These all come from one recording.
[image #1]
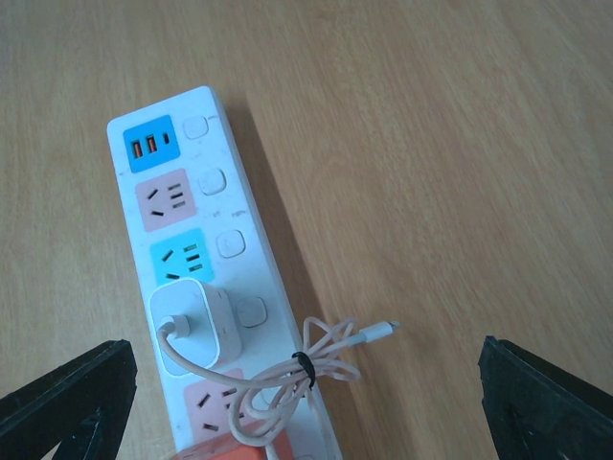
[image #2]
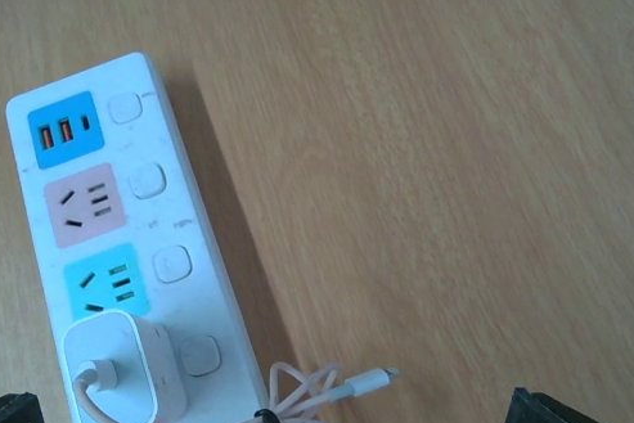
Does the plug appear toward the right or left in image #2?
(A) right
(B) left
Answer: B
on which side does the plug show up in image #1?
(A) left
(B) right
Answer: A
